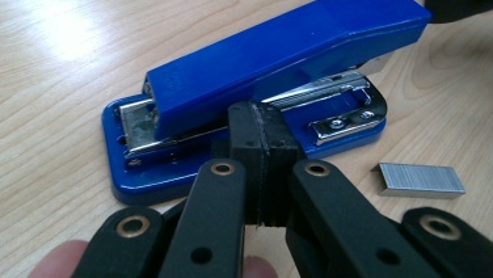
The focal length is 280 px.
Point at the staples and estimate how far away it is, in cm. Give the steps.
Location: (421, 180)
Edge pixels: (383, 179), (462, 183)
Size in pixels = √((462 − 383)² + (183 − 179)²) = 79 px
Physical size ≈ 3.6 cm
Depth = focal length × physical size ÷ size in pixels = 280 × 3.6 ÷ 79 = 12.8 cm
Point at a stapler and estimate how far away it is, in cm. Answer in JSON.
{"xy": [286, 49], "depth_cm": 10.0}
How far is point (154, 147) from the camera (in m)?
0.105
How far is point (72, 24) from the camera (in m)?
0.174
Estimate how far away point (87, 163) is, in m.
0.118
